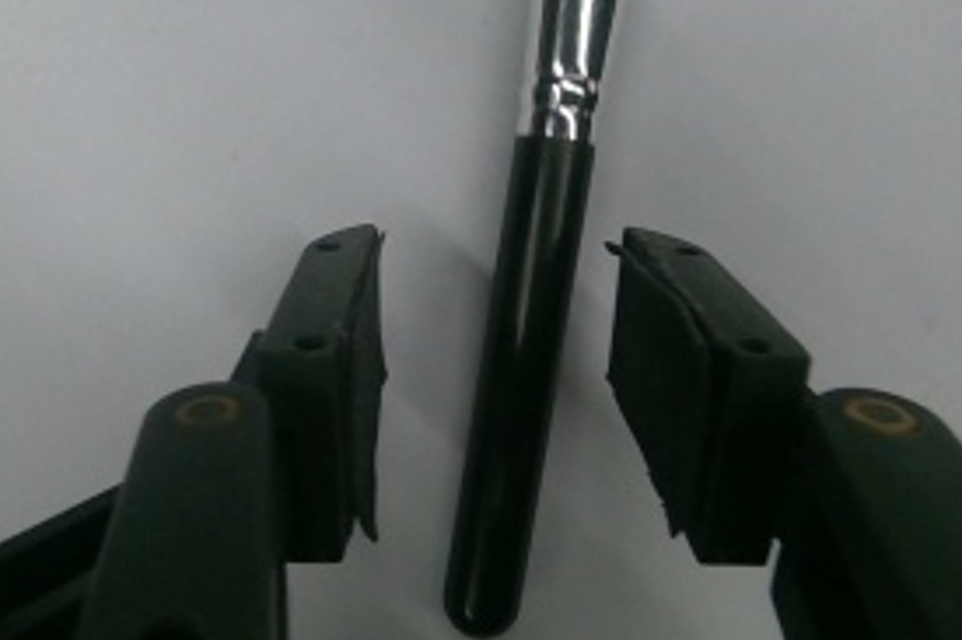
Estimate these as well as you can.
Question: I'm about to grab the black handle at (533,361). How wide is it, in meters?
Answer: 0.011 m

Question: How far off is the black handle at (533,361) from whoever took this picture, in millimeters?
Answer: 109 mm

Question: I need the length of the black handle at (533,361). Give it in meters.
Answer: 0.072 m

